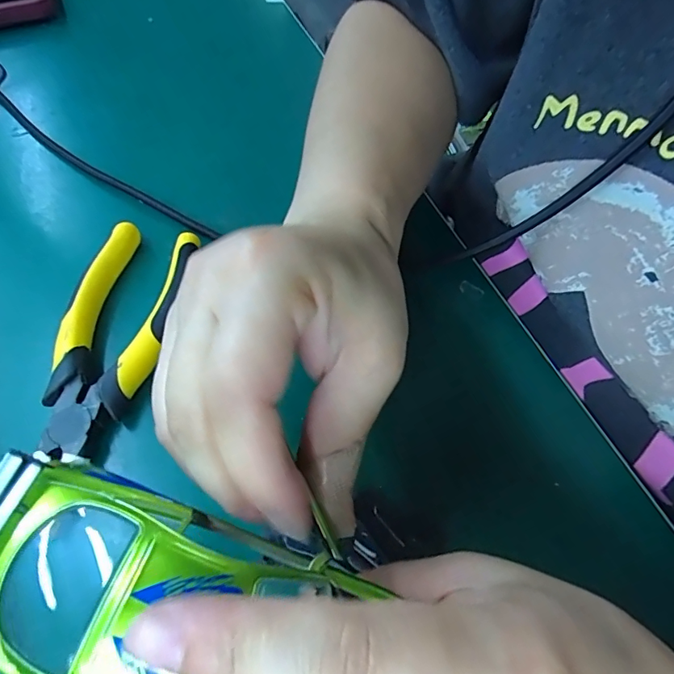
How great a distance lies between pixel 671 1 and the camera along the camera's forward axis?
169 mm

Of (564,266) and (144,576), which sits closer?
(144,576)

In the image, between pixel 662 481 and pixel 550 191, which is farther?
pixel 662 481

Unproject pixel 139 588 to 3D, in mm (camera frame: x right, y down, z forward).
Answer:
(-46, 58, 105)

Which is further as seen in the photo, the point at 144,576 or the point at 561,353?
the point at 561,353

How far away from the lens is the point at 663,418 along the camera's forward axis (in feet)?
0.71

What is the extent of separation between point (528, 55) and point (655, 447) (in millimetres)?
211

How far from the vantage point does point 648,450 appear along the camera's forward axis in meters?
0.27

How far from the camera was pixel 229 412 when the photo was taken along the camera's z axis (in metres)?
0.11

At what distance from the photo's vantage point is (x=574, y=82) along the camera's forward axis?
195 mm

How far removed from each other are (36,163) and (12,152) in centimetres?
2.4

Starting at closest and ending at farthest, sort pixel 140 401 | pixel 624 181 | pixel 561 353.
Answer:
pixel 624 181 → pixel 140 401 → pixel 561 353

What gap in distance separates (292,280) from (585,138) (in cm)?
15.9

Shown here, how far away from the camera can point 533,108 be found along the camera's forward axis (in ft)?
0.68

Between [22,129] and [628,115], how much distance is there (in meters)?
0.36

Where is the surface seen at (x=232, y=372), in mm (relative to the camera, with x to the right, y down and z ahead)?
(-26, 9, 113)

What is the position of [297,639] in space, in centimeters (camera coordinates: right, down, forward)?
(-0.8, 5.6, 8.6)

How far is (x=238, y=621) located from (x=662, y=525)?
22.6 cm

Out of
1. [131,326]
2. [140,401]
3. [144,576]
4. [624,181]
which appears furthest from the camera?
[131,326]

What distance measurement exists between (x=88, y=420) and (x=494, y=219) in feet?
0.83

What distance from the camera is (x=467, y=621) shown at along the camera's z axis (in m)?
0.10

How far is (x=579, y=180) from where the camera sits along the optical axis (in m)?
0.21

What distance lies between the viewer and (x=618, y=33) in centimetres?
18.0
